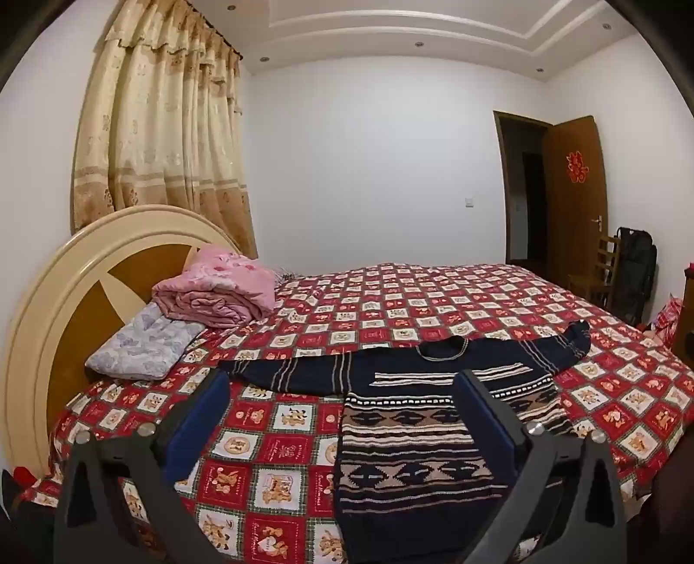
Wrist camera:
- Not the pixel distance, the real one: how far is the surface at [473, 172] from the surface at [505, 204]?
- Looks like 0.48 m.
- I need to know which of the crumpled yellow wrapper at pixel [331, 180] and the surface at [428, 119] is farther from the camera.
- I don't see a crumpled yellow wrapper.
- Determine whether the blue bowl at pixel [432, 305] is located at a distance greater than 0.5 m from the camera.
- This image doesn't seem to have a blue bowl in it.
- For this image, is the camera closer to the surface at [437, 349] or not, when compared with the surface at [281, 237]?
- yes
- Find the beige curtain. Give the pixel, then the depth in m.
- [165, 130], 0.94 m
